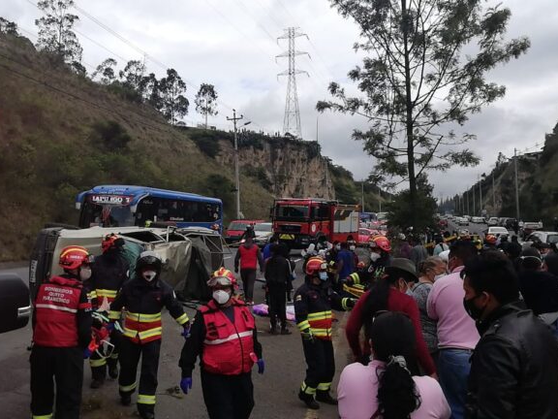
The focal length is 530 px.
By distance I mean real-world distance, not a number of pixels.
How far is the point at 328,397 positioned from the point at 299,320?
1085mm

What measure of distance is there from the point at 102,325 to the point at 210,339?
2022mm

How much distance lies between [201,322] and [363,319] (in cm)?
130

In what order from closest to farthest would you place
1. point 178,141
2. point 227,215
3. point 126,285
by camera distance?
point 126,285
point 227,215
point 178,141

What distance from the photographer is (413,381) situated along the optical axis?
8.58ft

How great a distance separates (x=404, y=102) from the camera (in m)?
15.5

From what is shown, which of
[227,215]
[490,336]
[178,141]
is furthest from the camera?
[178,141]

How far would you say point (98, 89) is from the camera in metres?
58.9

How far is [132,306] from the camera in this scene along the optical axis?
5469 mm

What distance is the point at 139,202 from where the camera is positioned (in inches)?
817

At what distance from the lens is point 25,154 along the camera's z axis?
30.0m

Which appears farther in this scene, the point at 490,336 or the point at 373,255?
the point at 373,255

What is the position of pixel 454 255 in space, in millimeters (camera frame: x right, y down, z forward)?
(1680, 440, 5145)

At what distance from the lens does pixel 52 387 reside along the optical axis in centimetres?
477

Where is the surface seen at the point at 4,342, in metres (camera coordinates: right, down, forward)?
(-4.16, 2.02, 8.03)

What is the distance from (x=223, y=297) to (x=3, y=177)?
2744cm

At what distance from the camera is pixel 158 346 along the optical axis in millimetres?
5591

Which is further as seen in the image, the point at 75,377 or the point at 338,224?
the point at 338,224

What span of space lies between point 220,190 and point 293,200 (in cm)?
2631

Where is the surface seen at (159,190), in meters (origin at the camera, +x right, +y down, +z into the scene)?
(-5.38, -0.85, 23.97)

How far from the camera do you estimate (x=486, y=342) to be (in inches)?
87.4

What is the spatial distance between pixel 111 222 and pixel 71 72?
142 ft

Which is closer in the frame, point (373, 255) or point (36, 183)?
point (373, 255)
